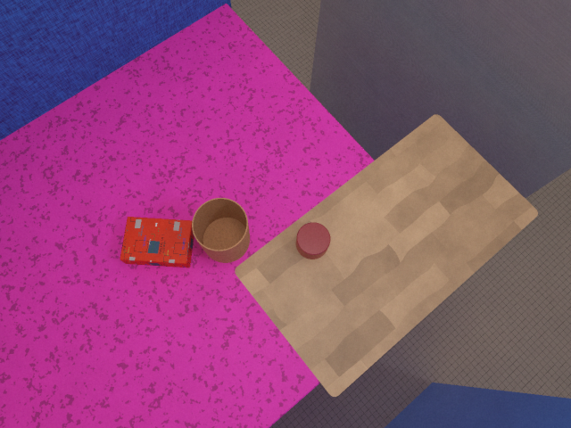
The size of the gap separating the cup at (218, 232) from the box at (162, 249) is 1.4 centimeters.
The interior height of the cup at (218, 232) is 9.2 centimeters.
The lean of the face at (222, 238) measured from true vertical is 90 deg.
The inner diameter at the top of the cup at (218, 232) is 8.5 centimeters.
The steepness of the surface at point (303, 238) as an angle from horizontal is 0 deg.
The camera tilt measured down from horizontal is 72 deg.
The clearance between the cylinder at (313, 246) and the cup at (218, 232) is 8.1 centimeters.
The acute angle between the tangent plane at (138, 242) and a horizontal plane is 0 deg.
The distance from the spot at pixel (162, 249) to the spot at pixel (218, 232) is 10.1 centimeters.
